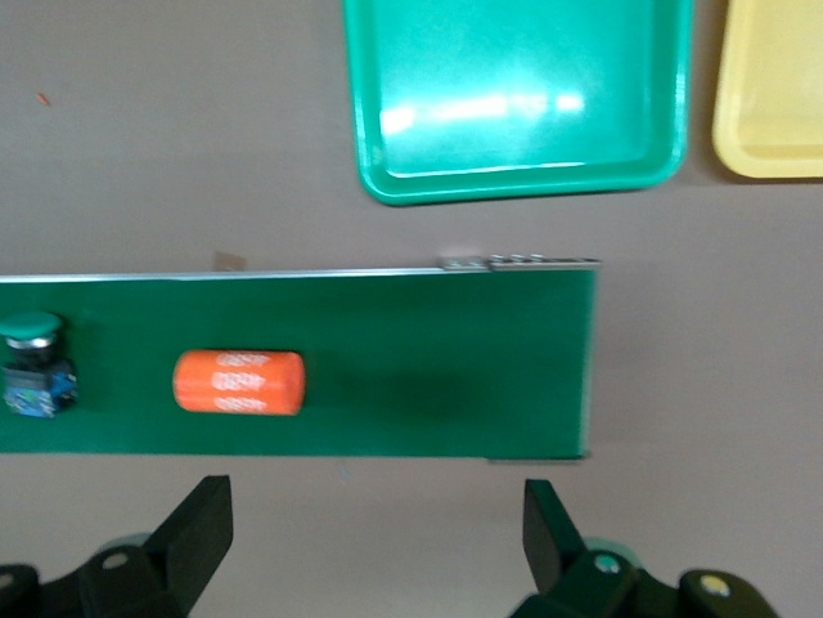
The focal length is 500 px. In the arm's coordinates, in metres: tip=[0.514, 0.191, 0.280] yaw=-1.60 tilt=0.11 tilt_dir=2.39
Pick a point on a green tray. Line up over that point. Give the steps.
Green tray: at (432, 361)
Where the gripper would land: (418, 333)
Offset right in the image ≈ 0.011 m
Offset up in the image ≈ -0.022 m
Image right, in the arm's axes = (cos(yaw), sin(yaw)) = (cos(-1.60), sin(-1.60)) = (-0.029, -1.000)
Image up, in the arm's axes = (-sin(yaw), cos(yaw)) = (1.000, -0.029)
Move = offset right × image right + offset up × image up = 0.011 × (-0.029, -1.000) + (-0.022) × (1.000, -0.029) = (-0.022, -0.010) m
Target = tip + move = (0.514, 0.191) + (-0.022, -0.010) = (0.492, 0.181) m
Length of the move = √((-0.022)² + (-0.010)²) = 0.024 m
Lined up before the move (within 0.02 m)? 0.024 ≥ 0.02, so no
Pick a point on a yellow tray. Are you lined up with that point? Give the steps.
Yellow tray: at (769, 90)
Where the gripper would land: (418, 333)
Offset right in the image ≈ 0.269 m
Offset up in the image ≈ 0.177 m
Image right, in the arm's axes = (cos(yaw), sin(yaw)) = (cos(-1.60), sin(-1.60)) = (-0.029, -1.000)
Image up, in the arm's axes = (-sin(yaw), cos(yaw)) = (1.000, -0.029)
Move = offset right × image right + offset up × image up = 0.269 × (-0.029, -1.000) + 0.177 × (1.000, -0.029) = (0.169, -0.274) m
Target = tip + move = (0.514, 0.191) + (0.169, -0.274) = (0.683, -0.083) m
Length of the move = √(0.169² + (-0.274)²) = 0.322 m
Lined up (within 0.02 m)? 0.322 ≥ 0.02, so no
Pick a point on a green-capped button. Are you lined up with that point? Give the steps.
Green-capped button: at (23, 327)
Where the gripper would land: (418, 333)
Offset right in the image ≈ -0.293 m
Offset up in the image ≈ 0.009 m
Image right, in the arm's axes = (cos(yaw), sin(yaw)) = (cos(-1.60), sin(-1.60)) = (-0.029, -1.000)
Image up, in the arm's axes = (-sin(yaw), cos(yaw)) = (1.000, -0.029)
Move = offset right × image right + offset up × image up = -0.293 × (-0.029, -1.000) + 0.009 × (1.000, -0.029) = (0.017, 0.293) m
Target = tip + move = (0.514, 0.191) + (0.017, 0.293) = (0.531, 0.484) m
Length of the move = √(0.017² + 0.293²) = 0.293 m
Lined up (within 0.02 m)? 0.293 ≥ 0.02, so no
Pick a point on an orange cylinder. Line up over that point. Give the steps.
Orange cylinder: at (215, 380)
Where the gripper would land: (418, 333)
Offset right in the image ≈ -0.143 m
Offset up in the image ≈ -0.025 m
Image right, in the arm's axes = (cos(yaw), sin(yaw)) = (cos(-1.60), sin(-1.60)) = (-0.029, -1.000)
Image up, in the arm's axes = (-sin(yaw), cos(yaw)) = (1.000, -0.029)
Move = offset right × image right + offset up × image up = -0.143 × (-0.029, -1.000) + (-0.025) × (1.000, -0.029) = (-0.021, 0.144) m
Target = tip + move = (0.514, 0.191) + (-0.021, 0.144) = (0.493, 0.335) m
Length of the move = √((-0.021)² + 0.144²) = 0.146 m
Lined up before the move (within 0.02 m)? 0.146 ≥ 0.02, so no
